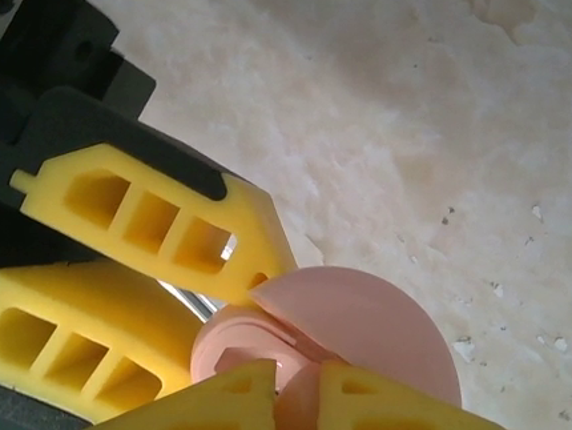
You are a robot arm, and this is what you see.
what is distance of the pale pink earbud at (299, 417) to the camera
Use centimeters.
Approximately 9.9 cm.
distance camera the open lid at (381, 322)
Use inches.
Roughly 3.8 in from the viewpoint.
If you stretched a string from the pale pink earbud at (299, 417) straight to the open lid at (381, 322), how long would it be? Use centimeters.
Close to 2.3 cm.
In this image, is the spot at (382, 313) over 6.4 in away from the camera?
no
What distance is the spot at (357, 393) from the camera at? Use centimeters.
The depth is 8.1 cm.
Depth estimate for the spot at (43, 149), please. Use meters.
Roughly 0.097 m from the viewpoint.
